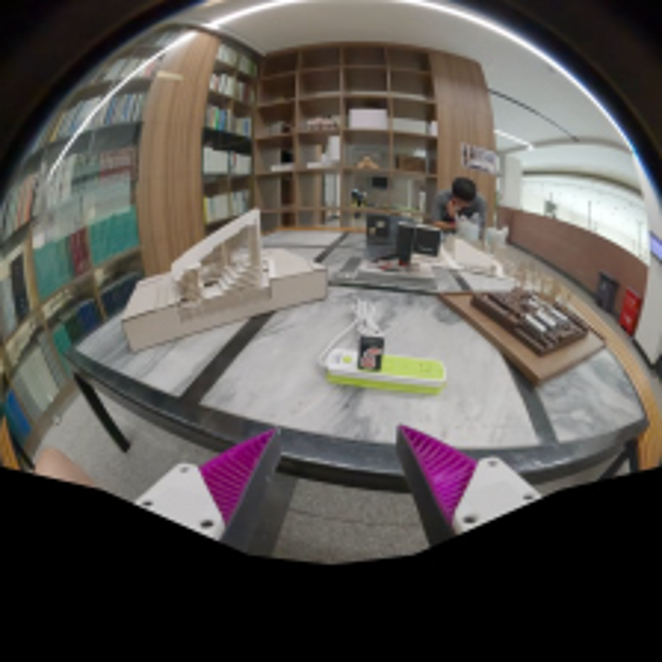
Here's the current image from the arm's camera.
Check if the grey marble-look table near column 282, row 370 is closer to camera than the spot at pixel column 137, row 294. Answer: yes
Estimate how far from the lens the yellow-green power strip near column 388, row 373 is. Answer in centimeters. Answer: 39.3 centimeters
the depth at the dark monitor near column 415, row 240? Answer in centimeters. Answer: 83.9 centimeters
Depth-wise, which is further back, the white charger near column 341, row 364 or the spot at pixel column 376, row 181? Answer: the spot at pixel column 376, row 181
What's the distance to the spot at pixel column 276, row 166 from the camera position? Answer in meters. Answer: 2.612 meters
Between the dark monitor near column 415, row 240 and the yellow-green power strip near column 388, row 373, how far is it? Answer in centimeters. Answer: 62.2 centimeters
